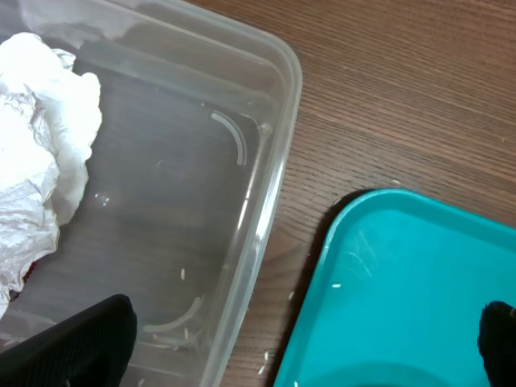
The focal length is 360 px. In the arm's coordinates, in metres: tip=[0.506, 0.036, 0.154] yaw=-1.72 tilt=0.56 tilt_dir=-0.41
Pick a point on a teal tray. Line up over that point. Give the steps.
Teal tray: at (453, 277)
Spot straight below the gripper: (271, 255)
Offset right in the image ~ 0.133 m
Offset up in the image ~ -0.016 m
Image right, in the arm's axes = (cos(yaw), sin(yaw)) = (cos(-1.72), sin(-1.72)) = (-0.149, -0.989)
Image up, in the arm's axes = (-sin(yaw), cos(yaw)) = (0.989, -0.149)
Move = offset right * image right + offset up * image up = 0.133 * (-0.149, -0.989) + (-0.016) * (0.989, -0.149) = (-0.036, -0.129) m
Target = tip + move = (0.506, 0.036) + (-0.036, -0.129) = (0.470, -0.093) m
Distance to move = sqrt((-0.036)**2 + (-0.129)**2) = 0.134 m
Already lined up (within 0.02 m)? 0.134 >= 0.02, so no
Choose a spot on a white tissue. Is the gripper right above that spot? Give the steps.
White tissue: at (13, 176)
Spot straight below the gripper: (271, 255)
Offset right in the image ~ -0.132 m
Offset up in the image ~ 0.046 m
Image right, in the arm's axes = (cos(yaw), sin(yaw)) = (cos(-1.72), sin(-1.72)) = (-0.149, -0.989)
Image up, in the arm's axes = (-sin(yaw), cos(yaw)) = (0.989, -0.149)
Move = offset right * image right + offset up * image up = -0.132 * (-0.149, -0.989) + 0.046 * (0.989, -0.149) = (0.065, 0.124) m
Target = tip + move = (0.506, 0.036) + (0.065, 0.124) = (0.571, 0.160) m
Distance to move = sqrt(0.065**2 + 0.124**2) = 0.140 m
Lined up (within 0.02 m)? 0.140 >= 0.02, so no
